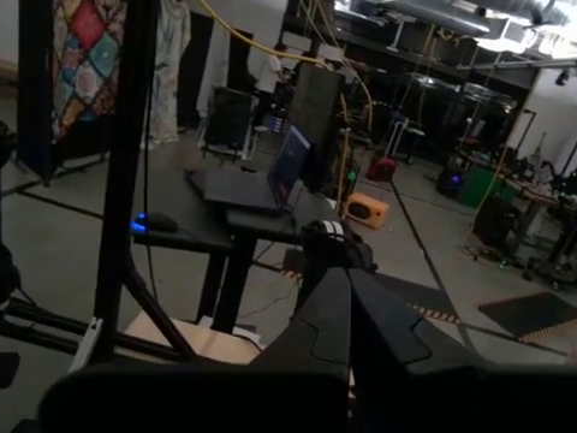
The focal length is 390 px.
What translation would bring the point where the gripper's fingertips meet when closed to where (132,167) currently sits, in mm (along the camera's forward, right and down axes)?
(549, -272, -99)

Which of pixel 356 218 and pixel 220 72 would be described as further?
pixel 220 72

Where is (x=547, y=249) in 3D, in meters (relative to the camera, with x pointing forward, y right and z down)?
(4.300, 2.995, 0.382)

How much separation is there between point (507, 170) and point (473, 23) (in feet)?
6.57

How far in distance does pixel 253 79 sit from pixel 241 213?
4.25 m

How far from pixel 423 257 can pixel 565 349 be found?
1.41 meters

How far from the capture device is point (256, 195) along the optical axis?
1.42 metres

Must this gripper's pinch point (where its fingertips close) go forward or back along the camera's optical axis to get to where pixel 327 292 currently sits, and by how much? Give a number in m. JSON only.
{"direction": "back", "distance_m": 0.020}

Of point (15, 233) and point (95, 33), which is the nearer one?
point (15, 233)

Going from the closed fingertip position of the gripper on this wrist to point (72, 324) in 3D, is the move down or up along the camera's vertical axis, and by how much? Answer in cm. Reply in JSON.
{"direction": "down", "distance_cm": 20.9}

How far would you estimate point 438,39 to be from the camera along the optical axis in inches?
217.93

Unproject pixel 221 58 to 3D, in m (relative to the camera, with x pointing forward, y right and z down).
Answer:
(5.272, -0.884, -2.116)

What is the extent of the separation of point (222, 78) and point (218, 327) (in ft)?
15.03

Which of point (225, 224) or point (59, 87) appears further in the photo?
point (59, 87)

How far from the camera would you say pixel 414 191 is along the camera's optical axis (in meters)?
5.92

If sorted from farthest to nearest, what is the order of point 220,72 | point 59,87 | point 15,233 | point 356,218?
point 220,72 → point 356,218 → point 59,87 → point 15,233

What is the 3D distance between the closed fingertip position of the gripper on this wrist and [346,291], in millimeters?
21

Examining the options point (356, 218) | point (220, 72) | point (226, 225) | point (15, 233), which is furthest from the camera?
point (220, 72)

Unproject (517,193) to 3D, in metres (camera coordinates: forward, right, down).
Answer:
(4.499, 2.750, -0.281)

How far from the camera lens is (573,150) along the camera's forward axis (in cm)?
489.7

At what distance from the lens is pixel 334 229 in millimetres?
667

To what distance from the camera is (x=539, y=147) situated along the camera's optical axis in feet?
17.23

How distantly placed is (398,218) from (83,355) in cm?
443.6

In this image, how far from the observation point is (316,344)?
0.06 metres

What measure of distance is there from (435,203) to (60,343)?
5552mm

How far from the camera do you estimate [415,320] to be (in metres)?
0.07

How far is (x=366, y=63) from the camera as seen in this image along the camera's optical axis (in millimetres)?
5759
